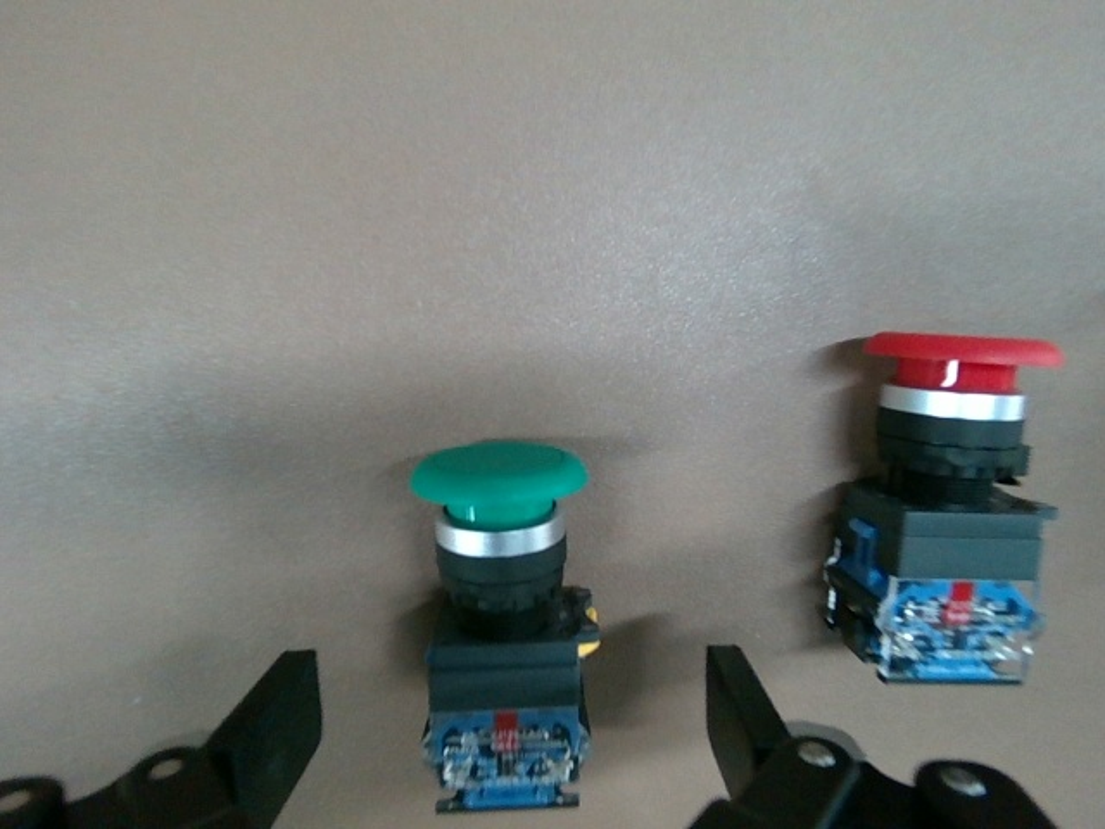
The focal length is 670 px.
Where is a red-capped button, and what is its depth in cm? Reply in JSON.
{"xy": [934, 361], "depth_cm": 14.4}
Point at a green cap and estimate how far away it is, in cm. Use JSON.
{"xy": [496, 484], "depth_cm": 13.8}
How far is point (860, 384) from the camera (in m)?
0.167
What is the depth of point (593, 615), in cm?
15.7
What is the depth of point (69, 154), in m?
0.153
